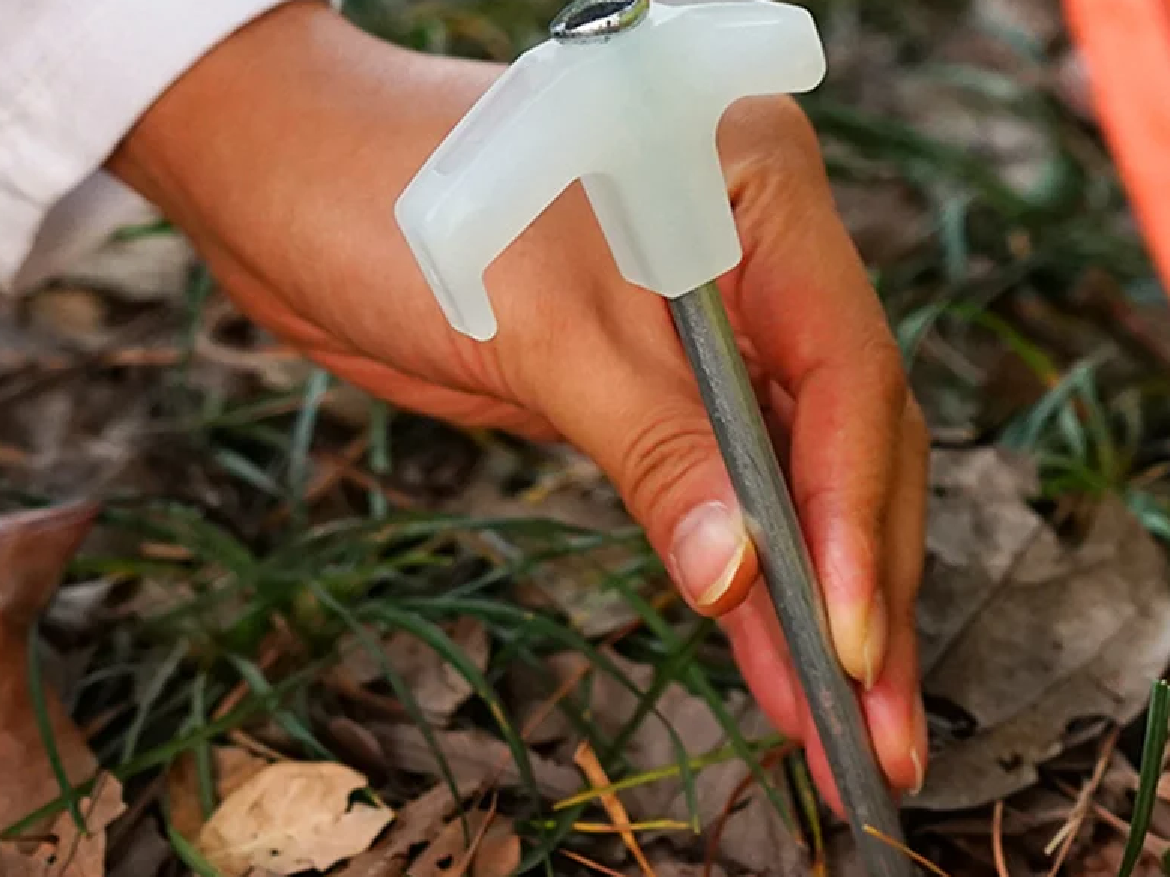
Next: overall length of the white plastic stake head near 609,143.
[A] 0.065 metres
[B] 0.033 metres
A
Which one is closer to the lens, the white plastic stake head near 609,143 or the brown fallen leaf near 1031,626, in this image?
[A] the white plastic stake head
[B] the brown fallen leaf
A
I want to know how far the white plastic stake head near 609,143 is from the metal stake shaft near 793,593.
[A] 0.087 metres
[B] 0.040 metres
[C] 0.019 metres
A
